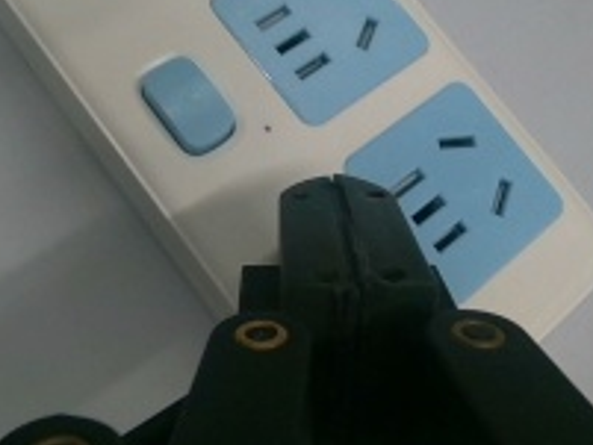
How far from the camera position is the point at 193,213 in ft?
0.373

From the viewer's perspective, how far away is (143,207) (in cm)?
12.2

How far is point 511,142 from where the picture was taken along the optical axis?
130 mm

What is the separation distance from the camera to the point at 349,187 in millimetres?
95

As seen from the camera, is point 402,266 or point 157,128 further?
point 157,128

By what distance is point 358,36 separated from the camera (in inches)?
5.03

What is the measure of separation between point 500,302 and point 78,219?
88 mm

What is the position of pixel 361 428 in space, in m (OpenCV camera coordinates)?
(0.008, 0.025, 0.081)

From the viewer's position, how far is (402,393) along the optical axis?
3.15 inches

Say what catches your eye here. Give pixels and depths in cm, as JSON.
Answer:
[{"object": "power strip", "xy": [266, 57], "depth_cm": 12.2}]

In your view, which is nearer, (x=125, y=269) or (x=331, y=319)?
(x=331, y=319)

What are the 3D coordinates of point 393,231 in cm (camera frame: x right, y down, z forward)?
(1.3, 0.1, 8.7)

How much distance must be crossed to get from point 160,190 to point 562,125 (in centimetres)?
11.3

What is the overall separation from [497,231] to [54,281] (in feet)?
0.296

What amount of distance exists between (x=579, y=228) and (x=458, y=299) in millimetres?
31

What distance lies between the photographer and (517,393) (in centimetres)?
6.3

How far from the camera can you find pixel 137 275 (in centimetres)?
13.7

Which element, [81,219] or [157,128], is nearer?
[157,128]
